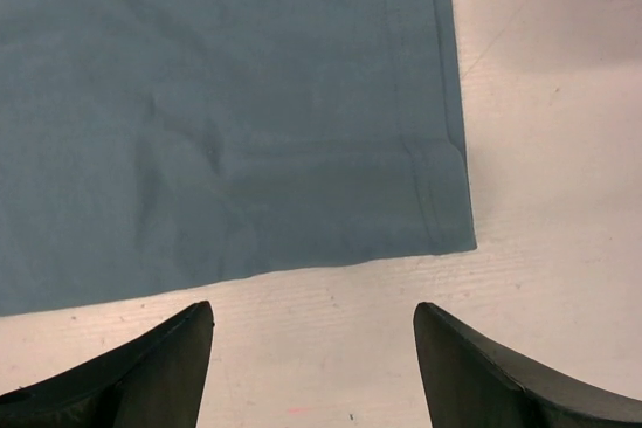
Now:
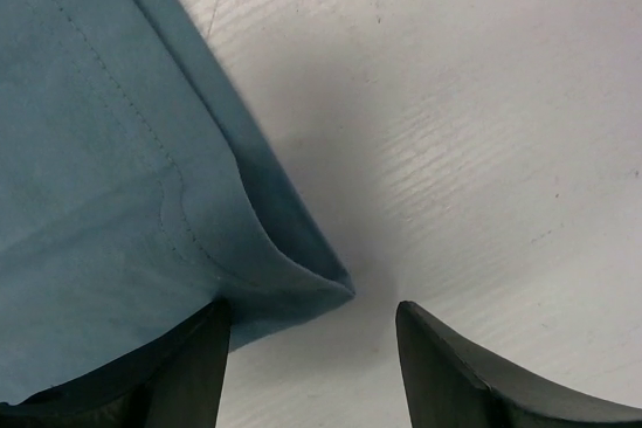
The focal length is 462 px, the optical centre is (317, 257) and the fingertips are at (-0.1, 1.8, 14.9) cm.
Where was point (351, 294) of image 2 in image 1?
[475, 247]
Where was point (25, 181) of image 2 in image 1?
[331, 112]
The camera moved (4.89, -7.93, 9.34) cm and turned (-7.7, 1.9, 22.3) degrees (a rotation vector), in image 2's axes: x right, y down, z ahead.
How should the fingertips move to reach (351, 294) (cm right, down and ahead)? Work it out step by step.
Same point in image 1: (475, 247)
Lens distortion: small
Corrected for the turn = (475, 247) rotated by (7.7, -1.9, -22.3) degrees = (434, 129)
Parallax in y = 129 - 294 = -165 px
Pixels from centre = 129 - 257 = -128 px
Depth = (focal length × move down - pixels from centre × move ahead) / parallax = (462 × (-7.93) - (-128) × 9.34) / (-165) = (-3663.66 - (-1195.52)) / (-165) = -2468.14 / (-165) = 15.0 cm
Right of the camera = (x - centre x) × depth / focal length = (351 - 317) × 15.0 / 462 = 1.1 cm
Down from the camera = (y - centre y) × depth / focal length = (294 - 257) × 15.0 / 462 = 1.2 cm
From the fingertips = (right, down, depth) - fingertips = (1.1, 1.2, 15.0) - (-0.1, 1.8, 14.9) = (1.2, -0.6, 0.1) cm
Would the fingertips close on that exact spot? yes
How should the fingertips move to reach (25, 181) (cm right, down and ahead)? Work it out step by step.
Same point in image 1: (331, 112)
Lens distortion: small
Corrected for the turn = (331, 112) rotated by (7.7, -1.9, -22.3) degrees = (245, 51)
Parallax in x = 245 - 25 = 220 px
Pixels from centre = 245 - 317 = -72 px
Depth = (focal length × move right - pixels from centre × move ahead) / parallax = (462 × 4.89 - (-72) × 9.34) / 220 = (2259.18 - (-672.48)) / 220 = 2931.66 / 220 = 13.3 cm
Right of the camera = (x - centre x) × depth / focal length = (25 - 317) × 13.3 / 462 = -8.4 cm
Down from the camera = (y - centre y) × depth / focal length = (181 - 257) × 13.3 / 462 = -2.2 cm
From the fingertips = (right, down, depth) - fingertips = (-8.4, -2.2, 13.3) - (-0.1, 1.8, 14.9) = (-8.3, -4.0, -1.6) cm
Would the fingertips close on that exact spot? no
